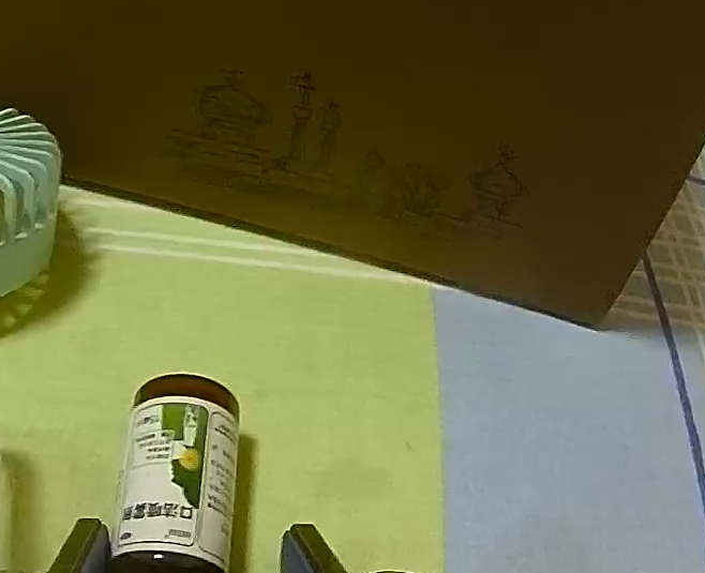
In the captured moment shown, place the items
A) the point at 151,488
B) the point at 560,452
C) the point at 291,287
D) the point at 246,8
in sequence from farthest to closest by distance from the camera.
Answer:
the point at 291,287 > the point at 560,452 > the point at 246,8 > the point at 151,488

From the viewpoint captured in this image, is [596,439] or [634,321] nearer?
[596,439]

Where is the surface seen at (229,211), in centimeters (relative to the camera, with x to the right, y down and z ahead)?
(-3.5, -2.2, 22.7)

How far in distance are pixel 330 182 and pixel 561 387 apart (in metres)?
0.08

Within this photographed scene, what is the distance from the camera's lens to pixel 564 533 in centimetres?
18.3

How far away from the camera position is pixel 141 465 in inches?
5.37

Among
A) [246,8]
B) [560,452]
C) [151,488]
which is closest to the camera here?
[151,488]

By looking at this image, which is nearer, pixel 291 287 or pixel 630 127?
pixel 630 127

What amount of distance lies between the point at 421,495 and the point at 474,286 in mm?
68

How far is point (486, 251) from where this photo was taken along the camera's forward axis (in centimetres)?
21.7

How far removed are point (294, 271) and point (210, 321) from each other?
0.03 meters

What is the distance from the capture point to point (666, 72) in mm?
164

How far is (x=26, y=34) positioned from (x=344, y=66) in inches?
3.35

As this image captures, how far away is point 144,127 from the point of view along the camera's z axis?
0.688 feet

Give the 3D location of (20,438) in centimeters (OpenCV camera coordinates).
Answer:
(-7.7, 3.6, 17.4)

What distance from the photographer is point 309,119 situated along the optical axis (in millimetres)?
197

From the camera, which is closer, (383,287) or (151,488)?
(151,488)

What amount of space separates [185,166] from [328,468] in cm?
9.3

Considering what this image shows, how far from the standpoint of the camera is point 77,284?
8.20 inches

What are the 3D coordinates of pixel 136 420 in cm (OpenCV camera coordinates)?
(-4.0, 2.5, 14.5)

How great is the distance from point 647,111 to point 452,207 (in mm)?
58

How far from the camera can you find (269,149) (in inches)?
8.17

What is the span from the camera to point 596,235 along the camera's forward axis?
0.667ft
